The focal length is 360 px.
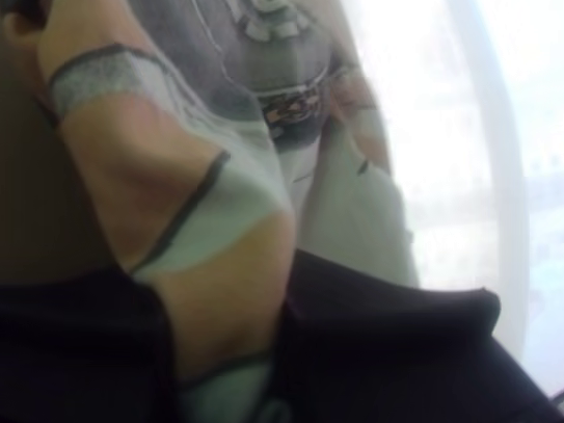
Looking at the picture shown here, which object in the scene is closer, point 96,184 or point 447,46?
point 96,184

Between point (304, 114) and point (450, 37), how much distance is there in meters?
0.531

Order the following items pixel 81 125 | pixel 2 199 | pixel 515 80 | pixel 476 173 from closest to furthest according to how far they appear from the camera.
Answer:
1. pixel 81 125
2. pixel 2 199
3. pixel 515 80
4. pixel 476 173

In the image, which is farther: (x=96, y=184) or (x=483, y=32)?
(x=483, y=32)

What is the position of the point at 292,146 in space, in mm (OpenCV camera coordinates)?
(3, -20, 108)

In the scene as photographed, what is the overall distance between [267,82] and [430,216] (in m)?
0.554

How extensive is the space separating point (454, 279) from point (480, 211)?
0.417ft

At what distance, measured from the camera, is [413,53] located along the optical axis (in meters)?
0.536

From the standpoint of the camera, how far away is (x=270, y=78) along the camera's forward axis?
103mm

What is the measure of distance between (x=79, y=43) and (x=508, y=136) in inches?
23.79

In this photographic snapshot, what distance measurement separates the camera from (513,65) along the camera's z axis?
0.449 meters

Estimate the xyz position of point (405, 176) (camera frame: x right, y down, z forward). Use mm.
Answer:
(217, -55, 598)

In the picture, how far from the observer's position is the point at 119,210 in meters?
0.054

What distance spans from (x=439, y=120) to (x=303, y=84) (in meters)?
0.516

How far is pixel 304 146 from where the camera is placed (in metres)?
0.113

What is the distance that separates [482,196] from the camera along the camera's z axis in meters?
0.533

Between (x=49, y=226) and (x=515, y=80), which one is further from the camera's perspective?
(x=515, y=80)

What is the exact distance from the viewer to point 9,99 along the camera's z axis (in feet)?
0.294

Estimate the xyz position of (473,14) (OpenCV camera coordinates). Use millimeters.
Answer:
(327, -299, 457)

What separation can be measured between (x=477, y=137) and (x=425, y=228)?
178 millimetres

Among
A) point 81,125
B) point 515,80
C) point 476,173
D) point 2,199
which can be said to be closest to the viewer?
point 81,125

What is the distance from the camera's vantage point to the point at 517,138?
0.480 meters

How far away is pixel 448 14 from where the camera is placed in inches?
18.95
